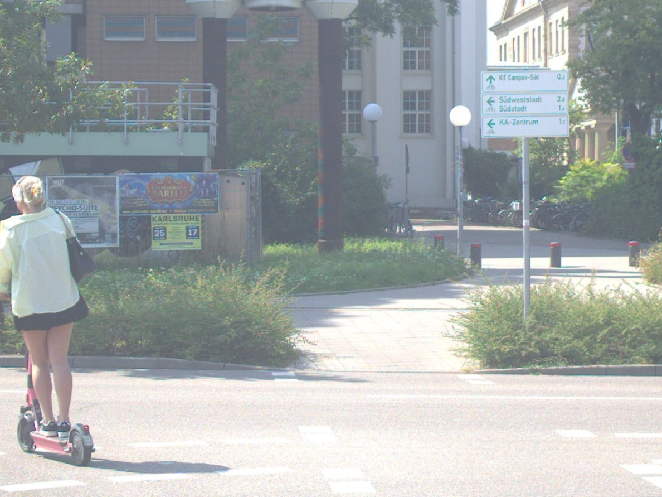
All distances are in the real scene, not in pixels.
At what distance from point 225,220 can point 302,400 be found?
53.2 ft

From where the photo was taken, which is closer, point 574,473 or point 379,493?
point 379,493

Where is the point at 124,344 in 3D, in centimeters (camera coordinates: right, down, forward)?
(-240, 111, 2226)

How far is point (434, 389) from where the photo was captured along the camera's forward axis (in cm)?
1892

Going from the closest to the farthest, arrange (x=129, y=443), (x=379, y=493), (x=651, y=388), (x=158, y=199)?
1. (x=379, y=493)
2. (x=129, y=443)
3. (x=651, y=388)
4. (x=158, y=199)

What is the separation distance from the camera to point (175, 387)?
1929 cm

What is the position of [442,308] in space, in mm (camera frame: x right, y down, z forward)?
(1640, 870, 27988)

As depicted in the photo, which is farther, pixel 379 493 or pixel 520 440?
pixel 520 440

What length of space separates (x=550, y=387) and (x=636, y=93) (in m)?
41.4

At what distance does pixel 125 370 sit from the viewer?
21577mm

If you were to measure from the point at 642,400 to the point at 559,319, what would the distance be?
404cm

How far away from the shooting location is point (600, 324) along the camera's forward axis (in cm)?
2152

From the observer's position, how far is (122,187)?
32244mm

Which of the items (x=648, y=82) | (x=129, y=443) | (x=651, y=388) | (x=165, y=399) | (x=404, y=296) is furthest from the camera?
(x=648, y=82)

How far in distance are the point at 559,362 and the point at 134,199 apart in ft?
41.3

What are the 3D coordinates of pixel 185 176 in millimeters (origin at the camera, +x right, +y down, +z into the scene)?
(-2471, -1215, 32401)

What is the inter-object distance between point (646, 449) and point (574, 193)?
208 ft

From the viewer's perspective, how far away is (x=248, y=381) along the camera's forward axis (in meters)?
19.9

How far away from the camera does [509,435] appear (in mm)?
14754

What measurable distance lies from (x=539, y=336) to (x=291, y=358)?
2956 mm

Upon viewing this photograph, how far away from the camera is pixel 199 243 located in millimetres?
32494

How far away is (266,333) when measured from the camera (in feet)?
72.3

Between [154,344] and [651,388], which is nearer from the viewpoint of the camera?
[651,388]
